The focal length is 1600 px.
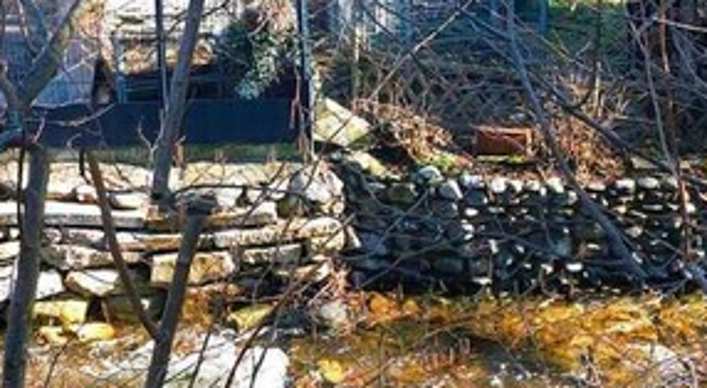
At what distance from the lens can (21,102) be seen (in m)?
2.38

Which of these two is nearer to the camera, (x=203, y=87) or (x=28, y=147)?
(x=28, y=147)

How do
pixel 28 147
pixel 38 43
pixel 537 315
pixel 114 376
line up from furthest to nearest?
pixel 537 315, pixel 114 376, pixel 38 43, pixel 28 147

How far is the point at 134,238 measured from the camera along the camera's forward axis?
959cm

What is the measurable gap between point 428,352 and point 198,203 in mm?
6382

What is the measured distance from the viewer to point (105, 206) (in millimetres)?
2436

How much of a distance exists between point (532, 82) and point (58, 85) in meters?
7.71

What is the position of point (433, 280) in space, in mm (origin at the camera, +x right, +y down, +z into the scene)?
(495, 533, 9816)

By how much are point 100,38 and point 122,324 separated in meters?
1.91

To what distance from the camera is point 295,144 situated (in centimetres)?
1028

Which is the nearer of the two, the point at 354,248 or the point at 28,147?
the point at 28,147

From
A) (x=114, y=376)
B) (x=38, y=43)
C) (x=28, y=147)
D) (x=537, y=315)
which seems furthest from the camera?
(x=537, y=315)

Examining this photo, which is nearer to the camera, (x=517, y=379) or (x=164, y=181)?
(x=164, y=181)

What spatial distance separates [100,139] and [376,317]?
85.0 inches

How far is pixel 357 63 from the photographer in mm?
10245

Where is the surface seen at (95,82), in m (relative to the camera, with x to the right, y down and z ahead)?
(-1.74, -0.75, 10.82)

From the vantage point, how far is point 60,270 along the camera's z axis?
953cm

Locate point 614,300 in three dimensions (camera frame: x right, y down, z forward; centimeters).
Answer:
(158, 64, 962)

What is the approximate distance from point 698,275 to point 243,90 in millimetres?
7855

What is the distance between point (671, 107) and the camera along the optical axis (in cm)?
334

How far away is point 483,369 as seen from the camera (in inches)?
336

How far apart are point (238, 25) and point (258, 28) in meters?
0.16

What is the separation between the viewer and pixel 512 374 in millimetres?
8404
